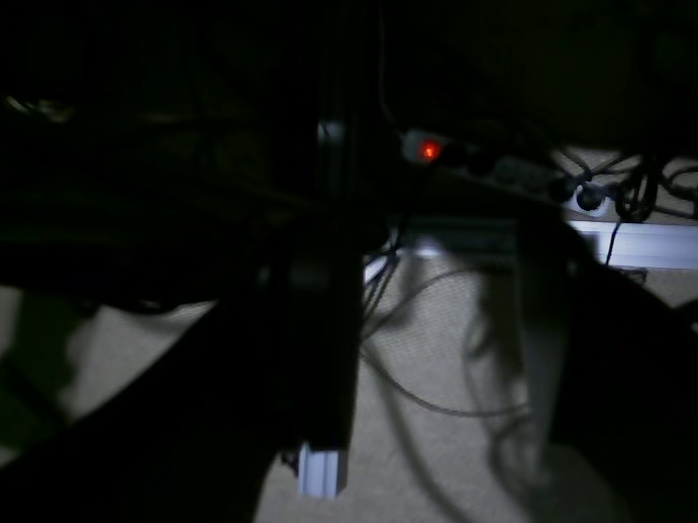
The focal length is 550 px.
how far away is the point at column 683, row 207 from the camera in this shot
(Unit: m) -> approximately 0.602 m
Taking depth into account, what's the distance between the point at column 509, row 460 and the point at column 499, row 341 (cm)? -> approximately 19.4 cm
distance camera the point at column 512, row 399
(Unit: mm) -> approximately 839 mm
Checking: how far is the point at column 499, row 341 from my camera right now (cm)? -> approximately 83.6 cm
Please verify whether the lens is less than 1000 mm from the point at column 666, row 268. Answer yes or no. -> yes
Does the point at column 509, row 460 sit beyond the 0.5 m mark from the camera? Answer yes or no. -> yes
